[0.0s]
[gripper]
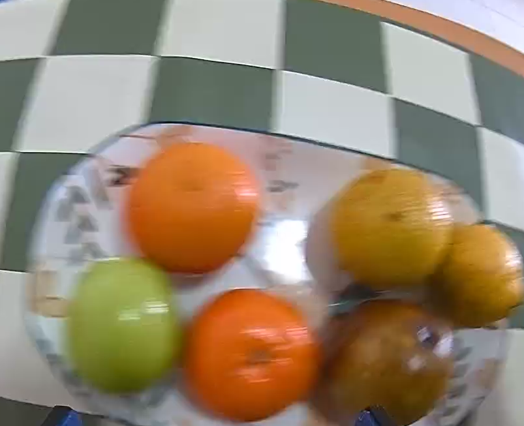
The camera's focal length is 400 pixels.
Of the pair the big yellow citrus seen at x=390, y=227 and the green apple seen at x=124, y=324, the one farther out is the big yellow citrus.
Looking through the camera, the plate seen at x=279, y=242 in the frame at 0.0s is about 220 mm away.
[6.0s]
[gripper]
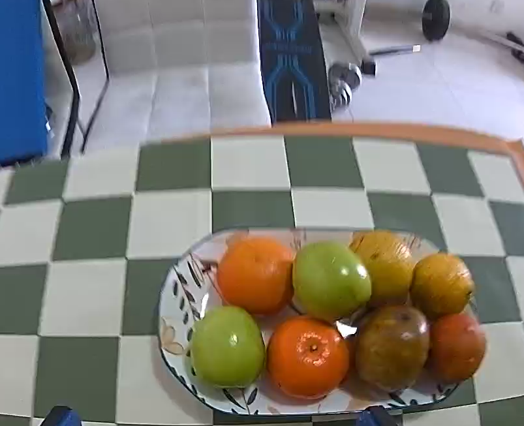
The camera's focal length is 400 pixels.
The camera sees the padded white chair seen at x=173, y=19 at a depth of 903 mm.
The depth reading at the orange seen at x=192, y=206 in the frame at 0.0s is 166 mm.
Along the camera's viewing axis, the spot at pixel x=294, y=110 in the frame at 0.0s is 252 mm out.
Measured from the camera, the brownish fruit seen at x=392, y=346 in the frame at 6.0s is 257 mm away.
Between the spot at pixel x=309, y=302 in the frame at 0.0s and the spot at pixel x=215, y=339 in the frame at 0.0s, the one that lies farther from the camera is the spot at pixel x=309, y=302 in the frame at 0.0s.
